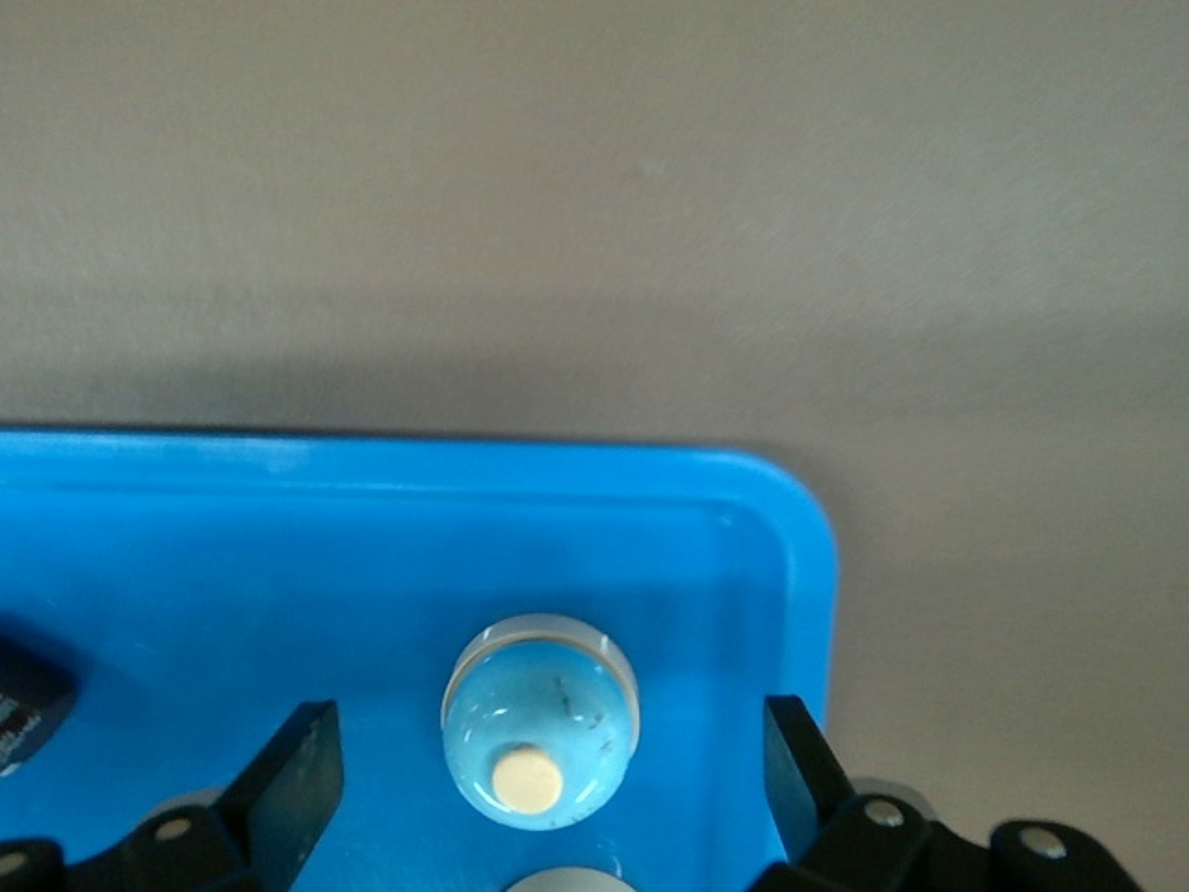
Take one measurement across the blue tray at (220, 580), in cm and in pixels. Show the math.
Physical size ≈ 25.3 cm
Edge pixels: (56, 658), (825, 677)
Apparent size = √((825 − 56)² + (677 − 658)²) = 769 px
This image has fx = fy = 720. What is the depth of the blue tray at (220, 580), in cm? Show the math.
Depth = focal length × physical size / apparent size = 720 × 25.3 / 769 = 23.7 cm
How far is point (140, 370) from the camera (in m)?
0.229
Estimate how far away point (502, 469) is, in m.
0.201
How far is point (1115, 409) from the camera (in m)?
0.228
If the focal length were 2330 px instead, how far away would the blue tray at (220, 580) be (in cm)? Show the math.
Depth = focal length × physical size / apparent size = 2330 × 25.3 / 769 = 76.7 cm
